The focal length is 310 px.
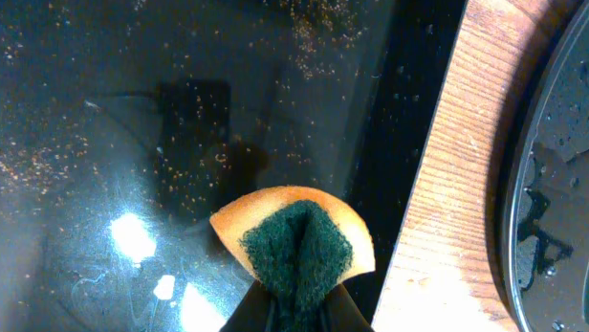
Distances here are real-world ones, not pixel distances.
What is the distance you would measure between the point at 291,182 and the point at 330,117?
3.8cm

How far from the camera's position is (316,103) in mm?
153

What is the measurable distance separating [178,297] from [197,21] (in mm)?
127

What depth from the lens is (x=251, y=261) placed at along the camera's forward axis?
0.077 metres

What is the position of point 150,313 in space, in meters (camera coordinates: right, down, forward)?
(-0.069, 0.071, 0.148)

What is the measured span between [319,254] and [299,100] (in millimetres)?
92

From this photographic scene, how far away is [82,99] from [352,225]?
0.381 ft

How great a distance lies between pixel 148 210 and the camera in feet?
0.456

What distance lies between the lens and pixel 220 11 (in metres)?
0.133

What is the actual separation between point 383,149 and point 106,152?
0.123 metres

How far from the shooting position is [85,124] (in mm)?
126

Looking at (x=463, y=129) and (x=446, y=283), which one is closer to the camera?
(x=463, y=129)

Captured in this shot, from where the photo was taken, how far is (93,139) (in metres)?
0.127

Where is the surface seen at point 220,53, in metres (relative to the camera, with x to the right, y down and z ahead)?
(-0.032, -0.049, 0.136)

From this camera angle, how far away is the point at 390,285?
19.2 cm

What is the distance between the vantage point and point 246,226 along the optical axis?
0.266ft

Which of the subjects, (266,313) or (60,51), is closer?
(266,313)

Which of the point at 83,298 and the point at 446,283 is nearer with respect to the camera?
the point at 83,298

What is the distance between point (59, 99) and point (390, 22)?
0.153 metres

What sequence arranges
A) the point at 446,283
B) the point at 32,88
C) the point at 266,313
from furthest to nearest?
the point at 446,283
the point at 32,88
the point at 266,313

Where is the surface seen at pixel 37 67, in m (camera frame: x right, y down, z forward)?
(-0.098, -0.037, 0.117)

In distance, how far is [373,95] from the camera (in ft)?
0.528

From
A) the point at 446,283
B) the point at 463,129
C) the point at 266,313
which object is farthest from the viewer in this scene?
the point at 446,283
